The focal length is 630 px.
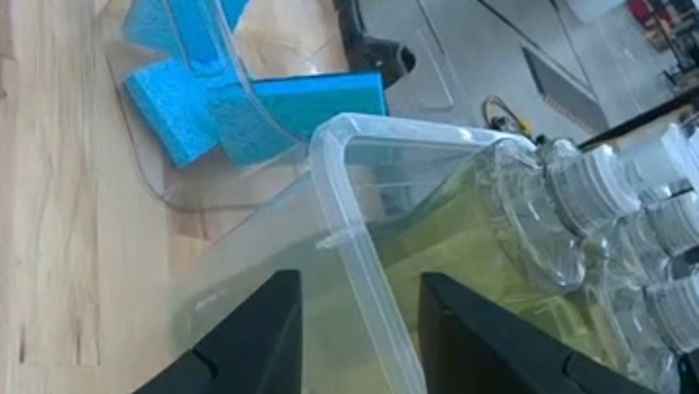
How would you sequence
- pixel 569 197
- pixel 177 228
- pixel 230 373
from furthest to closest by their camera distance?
pixel 177 228
pixel 569 197
pixel 230 373

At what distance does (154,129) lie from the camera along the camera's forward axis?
374mm

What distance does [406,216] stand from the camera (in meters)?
0.28

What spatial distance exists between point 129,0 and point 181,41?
6.2cm

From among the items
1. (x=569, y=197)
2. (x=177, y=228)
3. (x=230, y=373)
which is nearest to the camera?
(x=230, y=373)

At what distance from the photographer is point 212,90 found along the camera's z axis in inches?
15.43

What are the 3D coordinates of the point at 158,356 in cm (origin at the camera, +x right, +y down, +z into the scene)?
(-9.7, 8.0, 31.5)

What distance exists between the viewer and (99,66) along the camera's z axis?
36.5cm

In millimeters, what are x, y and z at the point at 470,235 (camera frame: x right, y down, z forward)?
(47, 15, 253)

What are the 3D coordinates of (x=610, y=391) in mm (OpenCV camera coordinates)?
(27, 20, 69)

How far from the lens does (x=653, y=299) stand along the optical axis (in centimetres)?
26.8

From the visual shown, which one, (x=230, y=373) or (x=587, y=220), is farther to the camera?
(x=587, y=220)

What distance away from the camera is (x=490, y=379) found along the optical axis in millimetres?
78

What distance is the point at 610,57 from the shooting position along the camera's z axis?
505.3cm

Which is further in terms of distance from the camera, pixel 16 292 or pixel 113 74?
pixel 113 74

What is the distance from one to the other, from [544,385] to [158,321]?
0.28 m

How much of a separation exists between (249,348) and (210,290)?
0.24 metres

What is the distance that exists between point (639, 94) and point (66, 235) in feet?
17.33

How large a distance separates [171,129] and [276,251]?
0.14 m

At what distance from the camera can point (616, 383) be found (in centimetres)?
7.1

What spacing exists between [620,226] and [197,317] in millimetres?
201

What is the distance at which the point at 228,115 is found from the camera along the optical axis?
1.276ft

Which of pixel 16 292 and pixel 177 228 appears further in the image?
pixel 177 228
